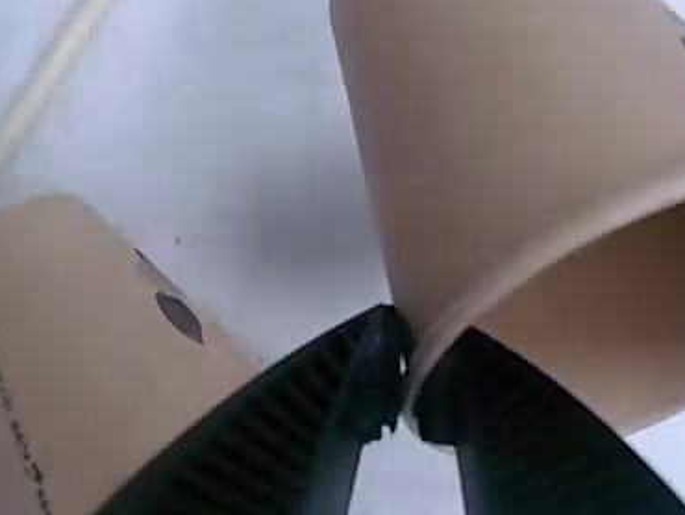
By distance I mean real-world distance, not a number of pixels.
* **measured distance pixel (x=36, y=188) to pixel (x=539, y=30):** 0.150 m
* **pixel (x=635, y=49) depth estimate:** 0.118 m
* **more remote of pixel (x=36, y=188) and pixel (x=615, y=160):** pixel (x=36, y=188)
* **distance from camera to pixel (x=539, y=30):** 0.123 m
